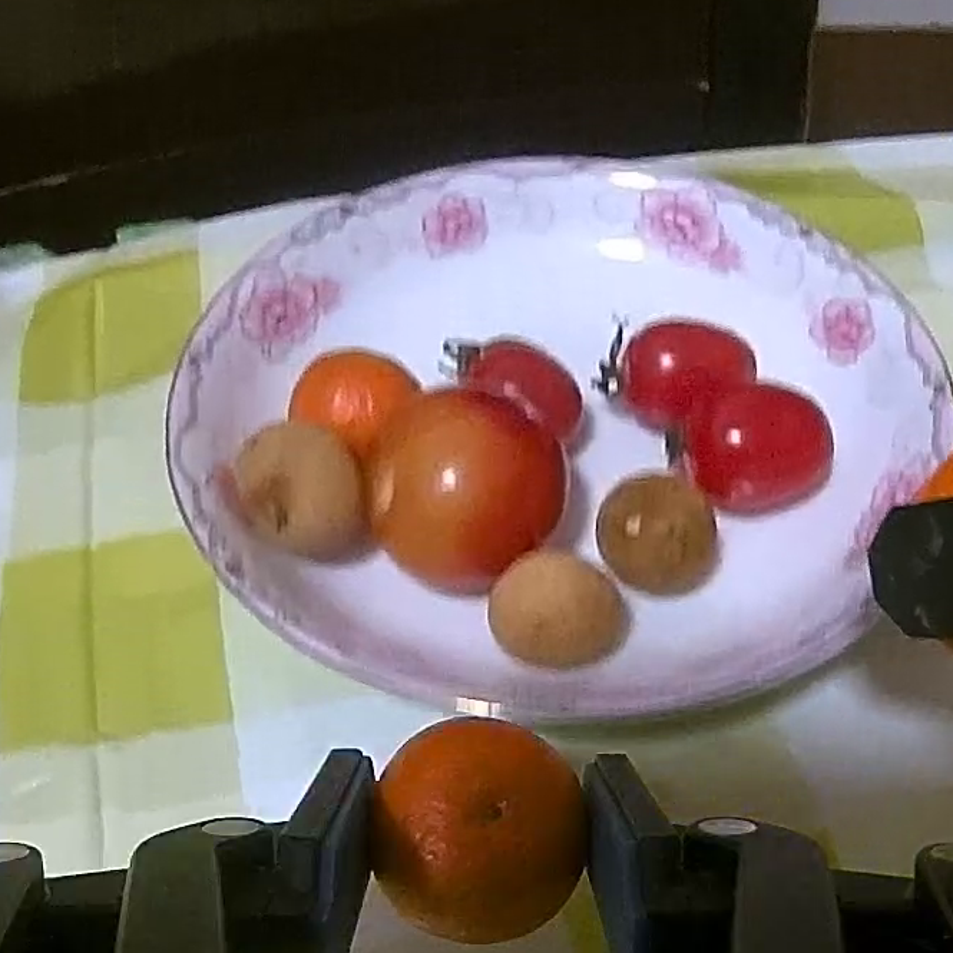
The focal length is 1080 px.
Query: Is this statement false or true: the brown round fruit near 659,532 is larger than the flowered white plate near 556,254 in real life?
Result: False.
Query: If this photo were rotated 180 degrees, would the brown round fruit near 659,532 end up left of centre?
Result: Yes.
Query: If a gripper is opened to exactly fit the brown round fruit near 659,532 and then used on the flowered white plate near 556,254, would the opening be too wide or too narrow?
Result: Too narrow.
